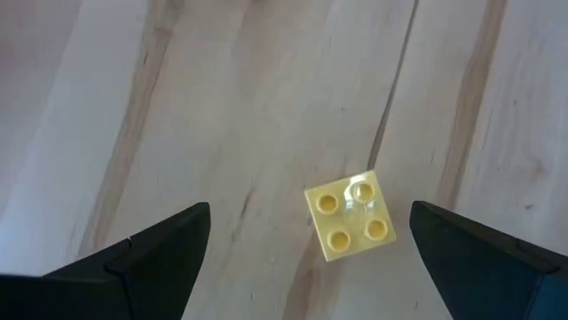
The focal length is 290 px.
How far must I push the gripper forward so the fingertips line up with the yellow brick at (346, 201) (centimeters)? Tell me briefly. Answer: 1.5 centimetres along the approach axis.
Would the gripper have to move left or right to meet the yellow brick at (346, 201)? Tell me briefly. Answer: Going by the photo, right.
